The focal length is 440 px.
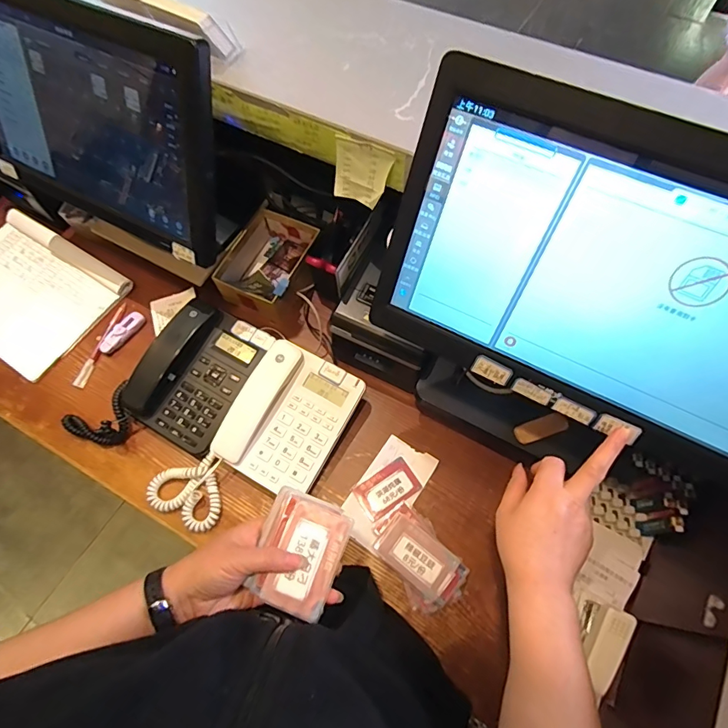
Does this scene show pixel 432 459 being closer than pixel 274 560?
No

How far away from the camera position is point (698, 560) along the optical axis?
52.3 cm

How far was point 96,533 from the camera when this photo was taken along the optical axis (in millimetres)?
1397

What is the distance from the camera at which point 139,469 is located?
65.6 centimetres

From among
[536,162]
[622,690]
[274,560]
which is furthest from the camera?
[622,690]

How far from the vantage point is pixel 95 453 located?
2.171ft

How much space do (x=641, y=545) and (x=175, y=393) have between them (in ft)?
2.23

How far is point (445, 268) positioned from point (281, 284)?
33.4cm

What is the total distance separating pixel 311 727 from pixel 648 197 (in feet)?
1.33

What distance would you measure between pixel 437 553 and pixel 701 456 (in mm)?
343

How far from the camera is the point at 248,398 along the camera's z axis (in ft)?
2.03

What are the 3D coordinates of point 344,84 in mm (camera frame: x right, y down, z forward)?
(-24, -338, 531)

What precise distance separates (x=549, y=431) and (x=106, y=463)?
0.63 metres

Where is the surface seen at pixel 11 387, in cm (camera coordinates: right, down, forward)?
(-56.7, 3.7, 70.7)

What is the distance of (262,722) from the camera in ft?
0.75

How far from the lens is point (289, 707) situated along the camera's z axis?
24.0 centimetres

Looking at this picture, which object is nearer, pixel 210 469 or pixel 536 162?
pixel 536 162

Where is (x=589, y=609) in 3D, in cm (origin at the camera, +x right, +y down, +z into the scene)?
(27.9, 30.4, 54.2)

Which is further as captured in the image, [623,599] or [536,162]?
[623,599]

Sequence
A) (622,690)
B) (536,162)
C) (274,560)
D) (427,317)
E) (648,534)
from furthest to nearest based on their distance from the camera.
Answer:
(648,534), (622,690), (427,317), (274,560), (536,162)

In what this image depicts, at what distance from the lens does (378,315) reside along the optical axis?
47.3 centimetres

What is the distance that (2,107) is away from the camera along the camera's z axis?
1.976ft

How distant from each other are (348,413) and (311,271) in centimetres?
27.5
